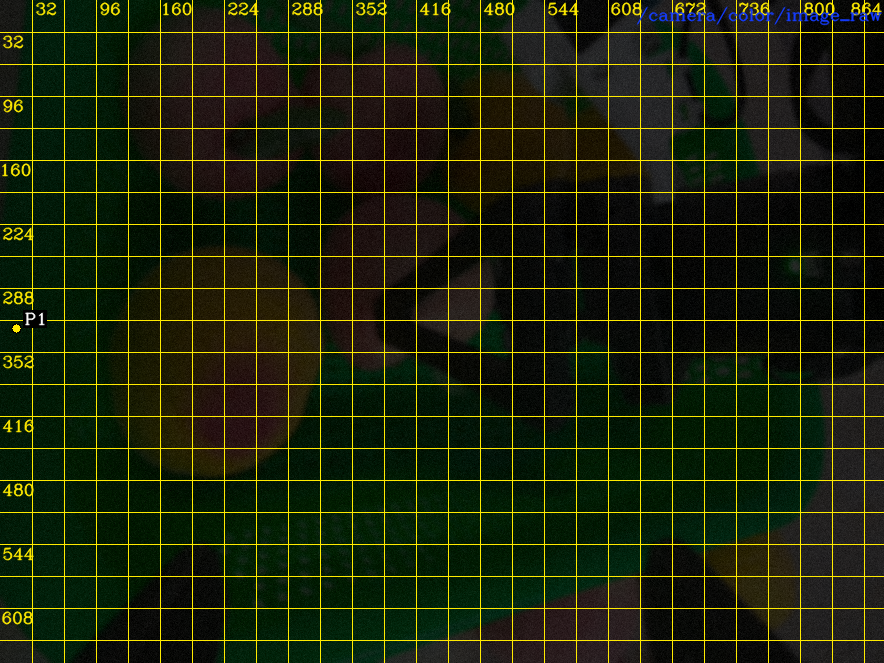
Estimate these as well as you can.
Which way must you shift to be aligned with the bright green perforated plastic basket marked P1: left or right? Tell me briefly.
That's left.
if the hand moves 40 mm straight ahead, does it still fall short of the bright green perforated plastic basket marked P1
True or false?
True.
